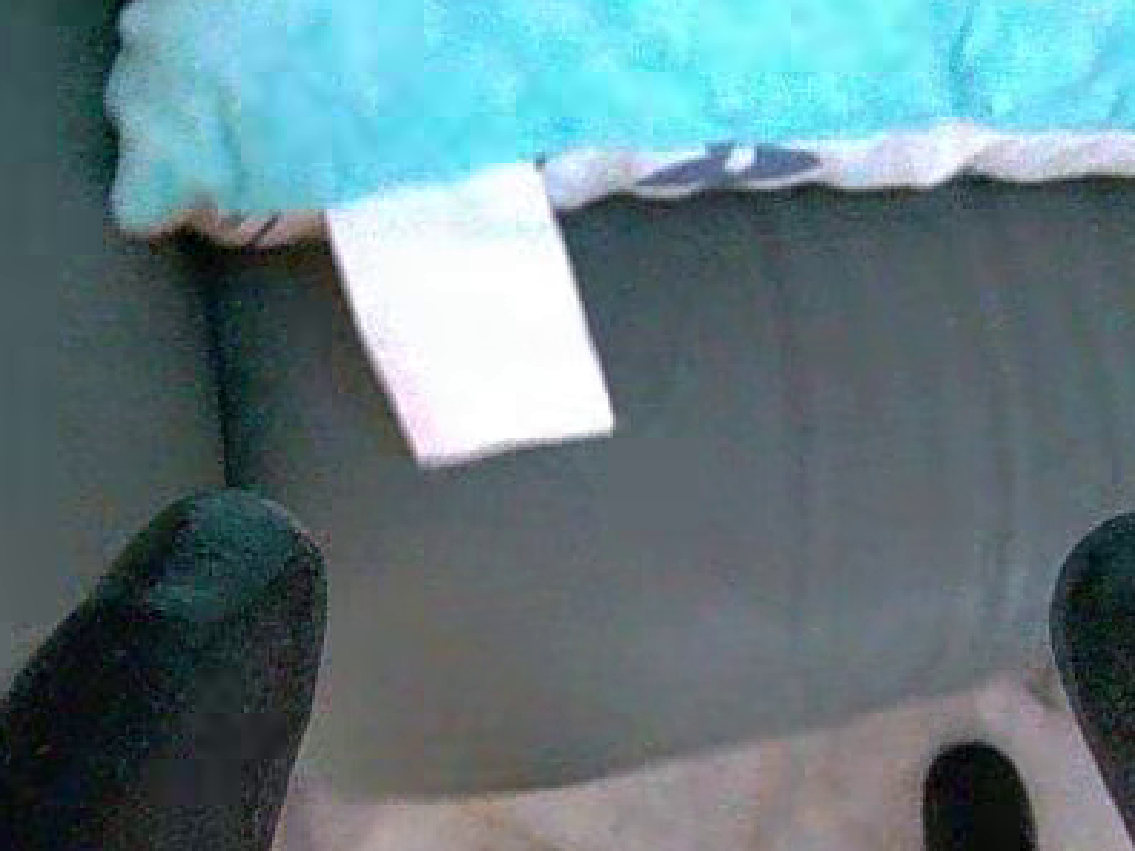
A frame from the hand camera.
[request] Measure the width of the white tag from the image.
1. 4.6 cm 2. 6.6 cm 3. 3.2 cm
[reply] 1
[request] What's the depth of the white tag in this frame?
1. 24.2 cm 2. 39.3 cm
[reply] 1
